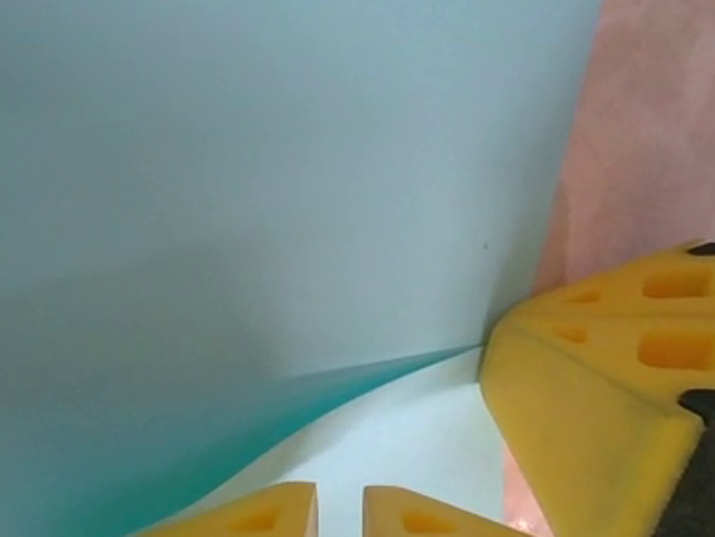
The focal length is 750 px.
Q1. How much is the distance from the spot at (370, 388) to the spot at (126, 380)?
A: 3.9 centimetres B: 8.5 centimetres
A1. A

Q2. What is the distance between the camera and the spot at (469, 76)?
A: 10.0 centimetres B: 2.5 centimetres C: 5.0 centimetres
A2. A

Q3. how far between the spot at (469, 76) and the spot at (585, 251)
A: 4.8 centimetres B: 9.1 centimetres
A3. A

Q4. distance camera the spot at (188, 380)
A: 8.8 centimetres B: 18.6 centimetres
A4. A

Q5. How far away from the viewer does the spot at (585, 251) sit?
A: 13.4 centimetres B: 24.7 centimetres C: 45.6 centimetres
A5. A

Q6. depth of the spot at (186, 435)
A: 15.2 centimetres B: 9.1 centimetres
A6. B

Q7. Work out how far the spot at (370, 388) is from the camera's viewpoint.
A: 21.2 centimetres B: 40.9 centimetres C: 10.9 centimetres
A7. C

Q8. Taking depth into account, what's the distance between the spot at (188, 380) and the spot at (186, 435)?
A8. 0.8 centimetres

